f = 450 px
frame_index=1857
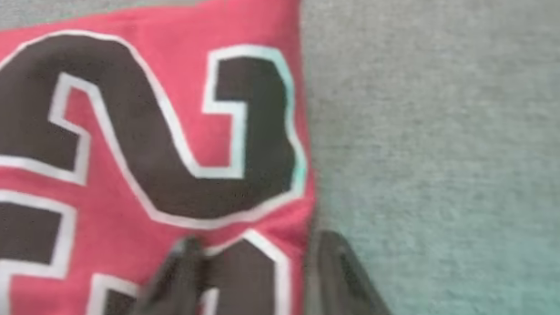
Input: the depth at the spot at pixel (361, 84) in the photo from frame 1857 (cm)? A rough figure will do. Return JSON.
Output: {"estimate_cm": 12}
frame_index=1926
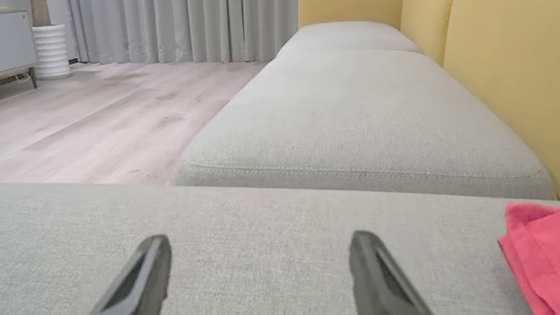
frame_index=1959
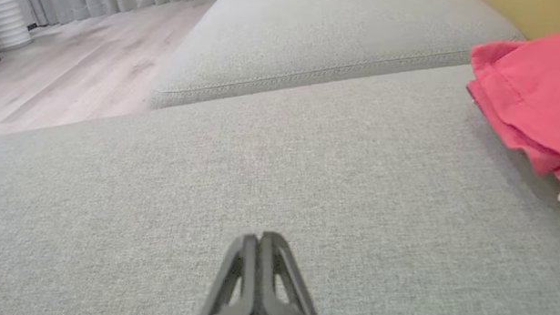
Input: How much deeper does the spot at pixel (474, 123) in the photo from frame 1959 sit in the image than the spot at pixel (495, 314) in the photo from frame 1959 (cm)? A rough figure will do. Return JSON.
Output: {"estimate_cm": 13}
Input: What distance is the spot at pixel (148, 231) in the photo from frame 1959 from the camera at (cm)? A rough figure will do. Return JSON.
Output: {"estimate_cm": 25}
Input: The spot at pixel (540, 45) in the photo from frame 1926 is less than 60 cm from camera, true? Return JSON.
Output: {"estimate": false}
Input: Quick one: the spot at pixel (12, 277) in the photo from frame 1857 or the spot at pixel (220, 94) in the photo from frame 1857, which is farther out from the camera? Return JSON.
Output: {"estimate": "spot at pixel (220, 94) in the photo from frame 1857"}
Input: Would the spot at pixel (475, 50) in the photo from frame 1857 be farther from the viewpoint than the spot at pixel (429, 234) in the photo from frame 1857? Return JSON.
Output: {"estimate": true}
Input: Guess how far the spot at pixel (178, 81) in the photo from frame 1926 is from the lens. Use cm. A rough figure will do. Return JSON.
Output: {"estimate_cm": 300}
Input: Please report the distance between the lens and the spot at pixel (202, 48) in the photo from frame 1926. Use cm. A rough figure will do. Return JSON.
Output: {"estimate_cm": 374}
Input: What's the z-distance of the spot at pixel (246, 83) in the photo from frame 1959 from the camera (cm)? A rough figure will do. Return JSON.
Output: {"estimate_cm": 63}
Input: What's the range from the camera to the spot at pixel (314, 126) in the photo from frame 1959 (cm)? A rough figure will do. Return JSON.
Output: {"estimate_cm": 34}
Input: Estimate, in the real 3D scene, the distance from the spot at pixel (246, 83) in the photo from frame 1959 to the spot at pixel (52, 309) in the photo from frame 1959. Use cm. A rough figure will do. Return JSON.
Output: {"estimate_cm": 46}
